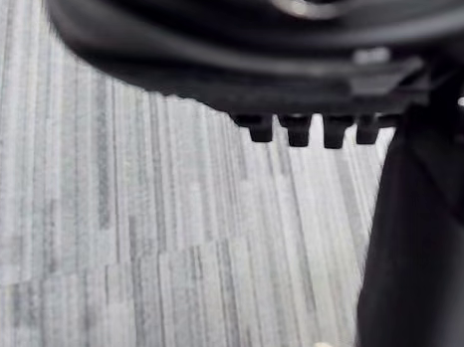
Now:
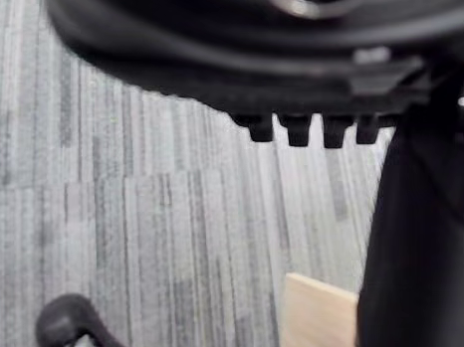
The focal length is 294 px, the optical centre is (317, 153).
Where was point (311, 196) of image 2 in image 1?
[334, 254]
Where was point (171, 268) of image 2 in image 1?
[205, 342]
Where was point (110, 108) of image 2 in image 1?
[143, 186]
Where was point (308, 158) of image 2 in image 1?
[329, 215]
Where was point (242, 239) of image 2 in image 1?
[270, 305]
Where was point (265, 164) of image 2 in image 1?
[288, 226]
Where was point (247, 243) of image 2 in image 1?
[274, 308]
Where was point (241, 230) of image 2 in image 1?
[268, 295]
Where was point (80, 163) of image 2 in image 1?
[118, 245]
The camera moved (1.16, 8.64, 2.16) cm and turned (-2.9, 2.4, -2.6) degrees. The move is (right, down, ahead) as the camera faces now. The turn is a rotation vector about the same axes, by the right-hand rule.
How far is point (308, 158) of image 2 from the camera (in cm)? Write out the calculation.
In image 1: (329, 215)
Lens distortion: small
With the camera's turn undone = (329, 215) rotated by (2.9, -2.4, 2.6) degrees = (314, 200)
Parallax in y = 200 - 158 = 42 px
Pixels from centre = 200 - 153 = 47 px
Depth = (focal length * move down - pixels from centre * move ahead) / parallax = (294 * 8.64 - 47 * 2.16) / 42 = (2540.16 - 101.52) / 42 = 2438.64 / 42 = 58.1 cm
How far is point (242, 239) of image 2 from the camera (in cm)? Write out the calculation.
In image 1: (270, 305)
Lens distortion: small
With the camera's turn undone = (270, 305) rotated by (2.9, -2.4, 2.6) degrees = (252, 285)
Parallax in y = 285 - 239 = 46 px
Pixels from centre = 285 - 153 = 132 px
Depth = (focal length * move down - pixels from centre * move ahead) / parallax = (294 * 8.64 - 132 * 2.16) / 46 = (2540.16 - 285.12) / 46 = 2255.04 / 46 = 49.0 cm
